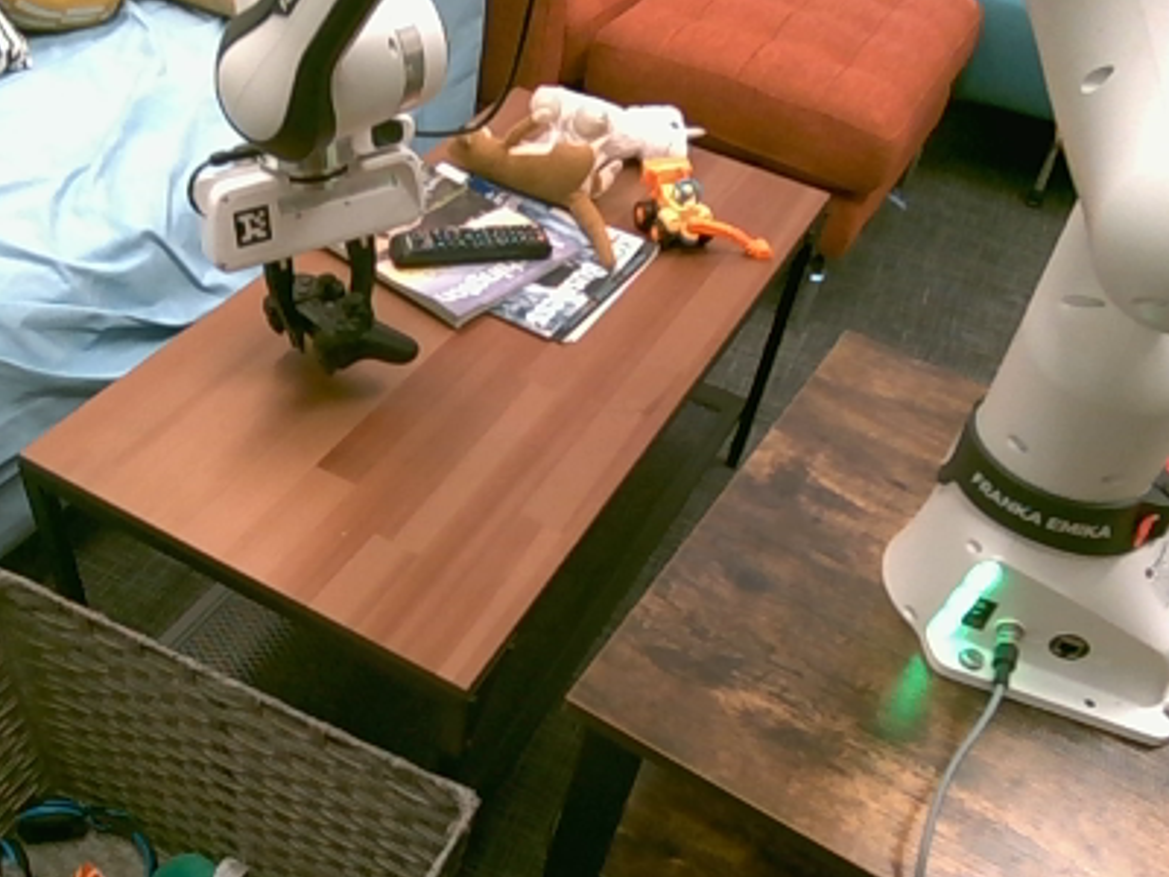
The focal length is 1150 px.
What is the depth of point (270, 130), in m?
0.770
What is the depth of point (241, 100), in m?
0.767
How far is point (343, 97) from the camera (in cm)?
76.7
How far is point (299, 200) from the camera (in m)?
0.953
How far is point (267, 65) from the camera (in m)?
0.745
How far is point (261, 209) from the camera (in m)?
0.940
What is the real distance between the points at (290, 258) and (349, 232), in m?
0.055
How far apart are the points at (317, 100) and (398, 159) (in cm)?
22.4
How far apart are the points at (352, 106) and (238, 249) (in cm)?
20.8
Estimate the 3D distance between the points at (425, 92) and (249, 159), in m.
0.167
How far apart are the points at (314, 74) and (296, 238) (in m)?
0.241
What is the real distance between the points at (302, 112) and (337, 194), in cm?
21.2
